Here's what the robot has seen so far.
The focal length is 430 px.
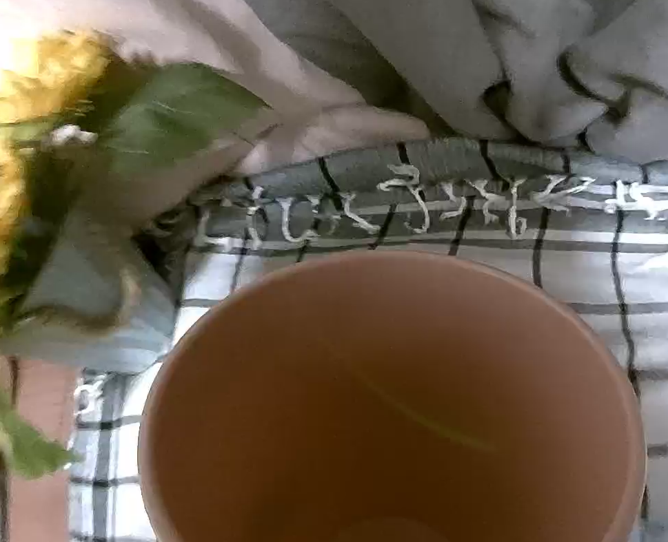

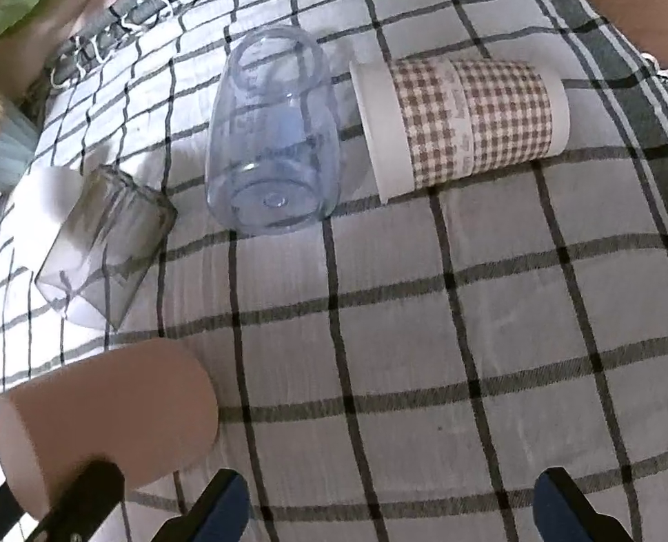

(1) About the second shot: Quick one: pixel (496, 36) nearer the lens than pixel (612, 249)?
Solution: no
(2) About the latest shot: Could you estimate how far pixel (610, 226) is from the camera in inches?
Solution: 7.0in
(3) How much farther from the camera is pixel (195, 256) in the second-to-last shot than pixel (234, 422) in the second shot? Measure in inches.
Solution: 6.8in
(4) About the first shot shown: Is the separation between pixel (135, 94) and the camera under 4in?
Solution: no
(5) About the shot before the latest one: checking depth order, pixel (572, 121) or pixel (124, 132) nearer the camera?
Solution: pixel (124, 132)
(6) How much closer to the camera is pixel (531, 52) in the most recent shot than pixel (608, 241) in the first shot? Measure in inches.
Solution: 1.8in
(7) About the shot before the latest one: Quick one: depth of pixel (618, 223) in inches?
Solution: 10.7in
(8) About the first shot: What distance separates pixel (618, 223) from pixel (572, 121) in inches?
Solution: 3.3in
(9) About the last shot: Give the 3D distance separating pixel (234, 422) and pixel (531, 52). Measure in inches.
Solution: 11.2in
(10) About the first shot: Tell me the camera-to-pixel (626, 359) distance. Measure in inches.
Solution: 9.0in
